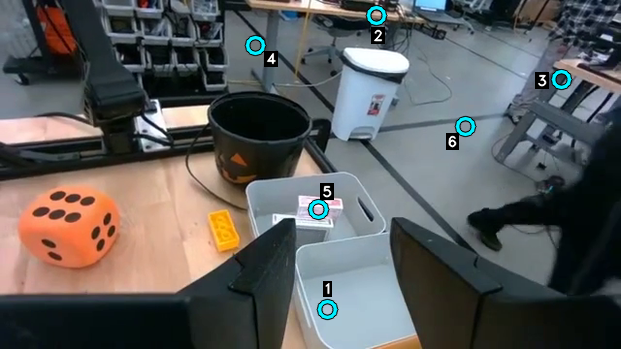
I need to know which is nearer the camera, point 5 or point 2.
point 5
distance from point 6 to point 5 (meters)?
3.0
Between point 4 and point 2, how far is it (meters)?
1.6
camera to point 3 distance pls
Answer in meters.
2.1
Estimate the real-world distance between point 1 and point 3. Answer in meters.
2.5
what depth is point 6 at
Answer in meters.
3.0
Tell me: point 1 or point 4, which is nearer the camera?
point 1
